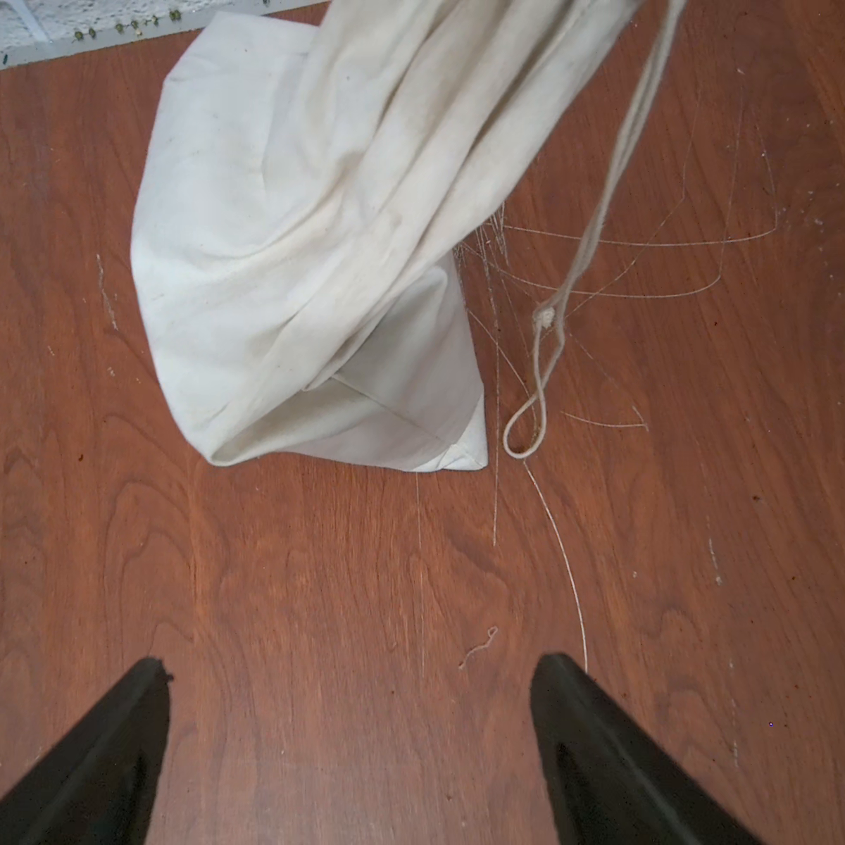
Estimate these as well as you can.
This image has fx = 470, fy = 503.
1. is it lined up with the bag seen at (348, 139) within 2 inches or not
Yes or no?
No
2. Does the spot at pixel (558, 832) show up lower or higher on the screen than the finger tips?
Lower
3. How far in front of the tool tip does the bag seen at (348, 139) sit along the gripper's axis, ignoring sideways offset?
Approx. 74 millimetres
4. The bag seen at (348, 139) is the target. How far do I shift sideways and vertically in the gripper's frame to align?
Left by 3 millimetres, up by 93 millimetres
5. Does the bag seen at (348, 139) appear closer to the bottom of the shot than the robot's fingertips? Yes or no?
No
